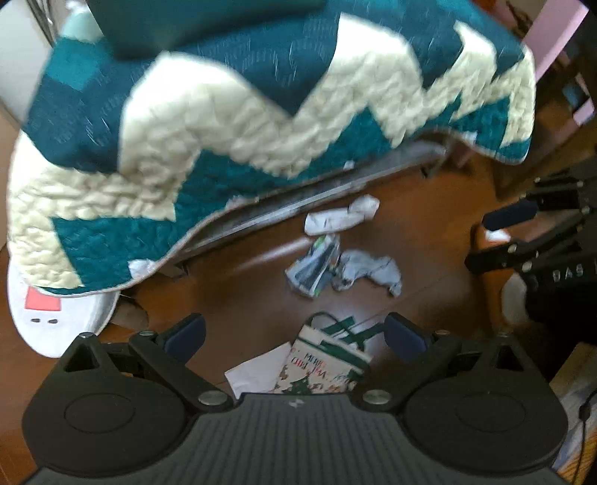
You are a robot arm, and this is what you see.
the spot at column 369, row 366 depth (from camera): 45 cm
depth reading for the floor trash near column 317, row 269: 48 cm
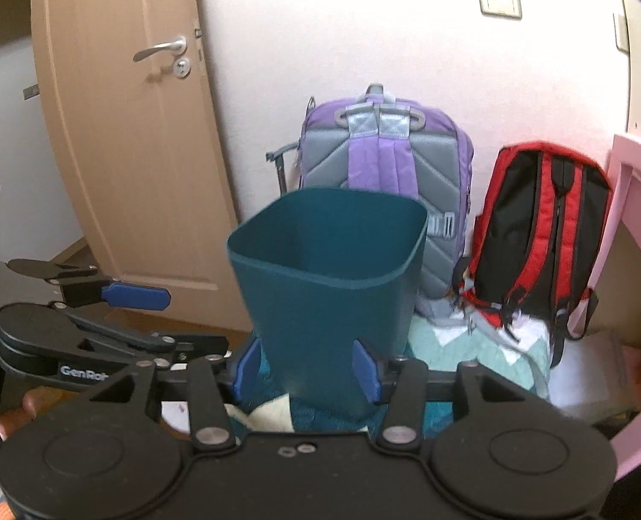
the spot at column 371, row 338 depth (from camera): 33 cm
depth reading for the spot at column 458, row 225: 52 cm
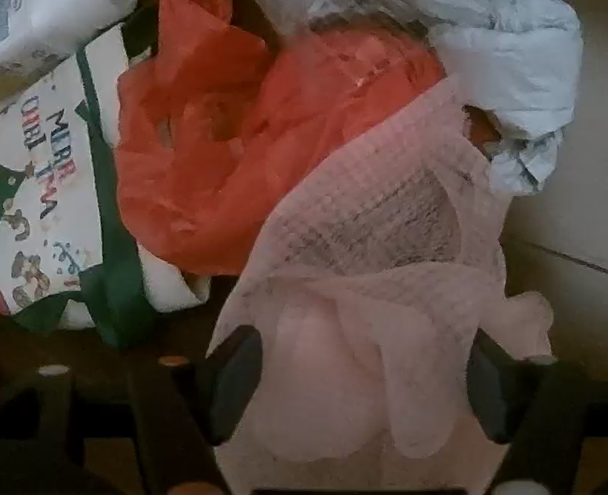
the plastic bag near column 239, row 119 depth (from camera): 20 cm
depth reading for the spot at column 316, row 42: 19 cm
